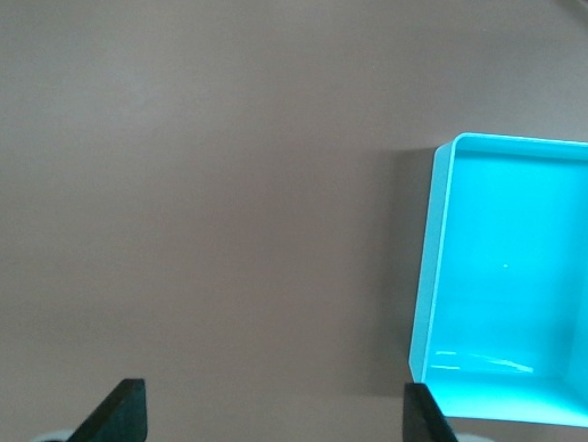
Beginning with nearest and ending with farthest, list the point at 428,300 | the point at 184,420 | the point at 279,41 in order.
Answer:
1. the point at 428,300
2. the point at 279,41
3. the point at 184,420

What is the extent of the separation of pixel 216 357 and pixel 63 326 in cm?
21.5

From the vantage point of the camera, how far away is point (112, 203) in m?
0.58

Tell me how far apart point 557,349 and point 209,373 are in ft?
1.57

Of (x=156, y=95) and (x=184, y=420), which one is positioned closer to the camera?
(x=156, y=95)

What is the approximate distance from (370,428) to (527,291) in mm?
287

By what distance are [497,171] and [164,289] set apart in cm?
46.3

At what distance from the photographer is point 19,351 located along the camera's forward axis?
61.4 centimetres

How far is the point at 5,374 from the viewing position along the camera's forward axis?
2.031 ft

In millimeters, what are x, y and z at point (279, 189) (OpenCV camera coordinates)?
(-19, -40, 570)

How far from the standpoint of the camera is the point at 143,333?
1.978 feet

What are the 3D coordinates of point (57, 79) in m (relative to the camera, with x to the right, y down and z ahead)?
(-0.297, -0.178, 0.563)

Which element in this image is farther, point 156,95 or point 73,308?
point 73,308

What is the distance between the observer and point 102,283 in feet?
1.95

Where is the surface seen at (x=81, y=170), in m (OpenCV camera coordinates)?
(-0.275, -0.065, 0.577)

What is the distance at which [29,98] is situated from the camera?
1.861 ft

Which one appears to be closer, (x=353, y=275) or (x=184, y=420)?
(x=353, y=275)

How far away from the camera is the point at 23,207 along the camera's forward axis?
1.924 ft

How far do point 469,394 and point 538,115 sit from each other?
36.2 centimetres

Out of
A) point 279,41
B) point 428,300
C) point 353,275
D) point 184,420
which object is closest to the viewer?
point 428,300

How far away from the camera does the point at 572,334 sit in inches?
22.82

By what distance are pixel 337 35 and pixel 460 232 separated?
0.29 metres

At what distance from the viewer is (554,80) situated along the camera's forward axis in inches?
21.17
